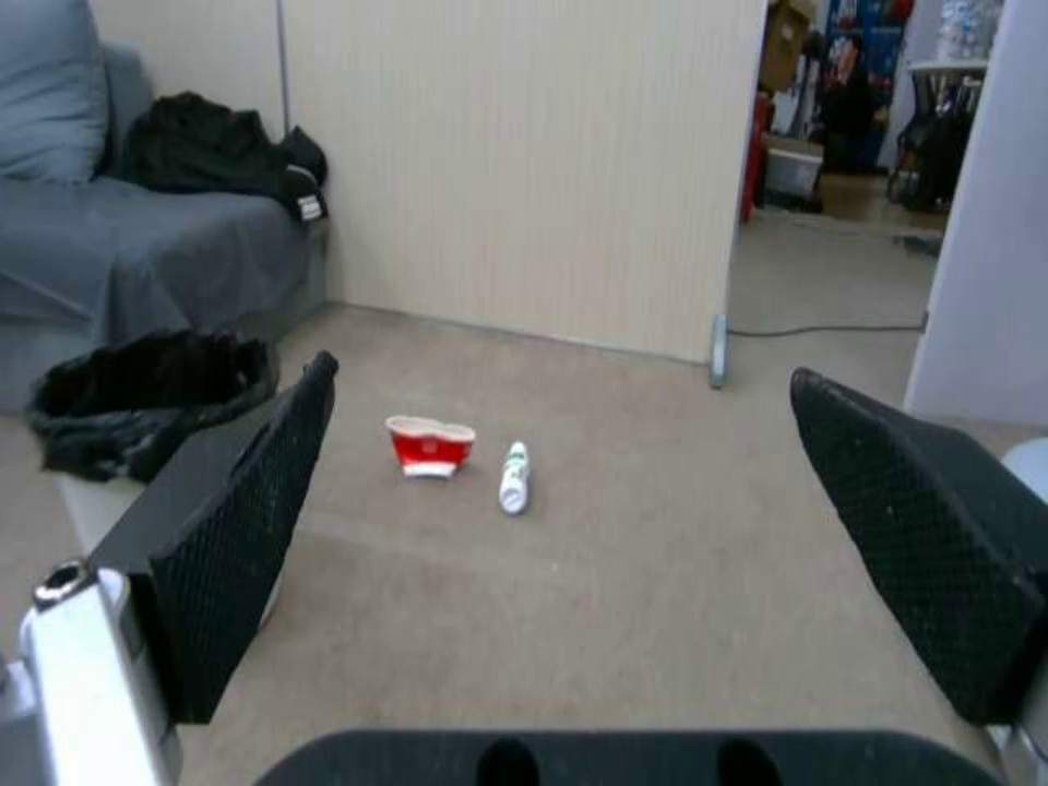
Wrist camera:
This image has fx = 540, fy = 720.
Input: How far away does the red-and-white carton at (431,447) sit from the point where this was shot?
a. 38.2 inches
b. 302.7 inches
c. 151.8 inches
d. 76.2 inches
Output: a
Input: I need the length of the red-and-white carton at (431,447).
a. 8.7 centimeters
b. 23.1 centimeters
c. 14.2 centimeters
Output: c
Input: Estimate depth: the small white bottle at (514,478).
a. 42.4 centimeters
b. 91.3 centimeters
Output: b
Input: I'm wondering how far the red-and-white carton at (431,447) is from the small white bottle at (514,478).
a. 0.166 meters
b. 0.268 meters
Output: a
